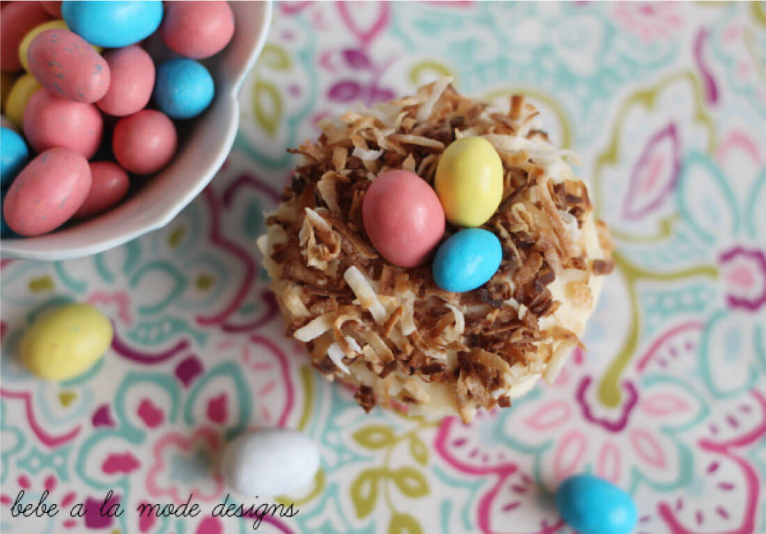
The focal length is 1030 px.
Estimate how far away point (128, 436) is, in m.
0.262
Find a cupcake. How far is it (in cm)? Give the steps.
Position in the image: (429, 268)
Opposite edges: (267, 219), (600, 286)
Span in the image = √((600 - 267)² + (286 - 219)²) = 340 px
Actual span ≈ 7.6 cm
Depth = focal length × actual span / span in the image = 1030 × 7.6 / 340 = 23.0 cm
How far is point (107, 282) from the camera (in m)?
0.268
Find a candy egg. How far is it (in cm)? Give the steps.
Position in the image: (402, 217)
Opposite edges: (389, 170), (416, 265)
Span in the image = √((416 - 389)² + (265 - 170)²) = 99 px
Actual span ≈ 2.1 cm
Depth = focal length × actual span / span in the image = 1030 × 2.1 / 99 = 21.8 cm
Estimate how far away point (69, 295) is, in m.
0.267
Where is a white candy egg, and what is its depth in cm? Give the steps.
Position in the image: (269, 462)
Opposite edges: (222, 468), (319, 456)
Span in the image = √((319 - 222)² + (468 - 456)²) = 98 px
Actual span ≈ 2.4 cm
Depth = focal length × actual span / span in the image = 1030 × 2.4 / 98 = 25.2 cm
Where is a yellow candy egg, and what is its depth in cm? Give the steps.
Position in the image: (66, 341)
Opposite edges: (24, 363), (108, 320)
Span in the image = √((108 - 24)² + (363 - 320)²) = 94 px
Actual span ≈ 2.3 cm
Depth = focal length × actual span / span in the image = 1030 × 2.3 / 94 = 25.2 cm
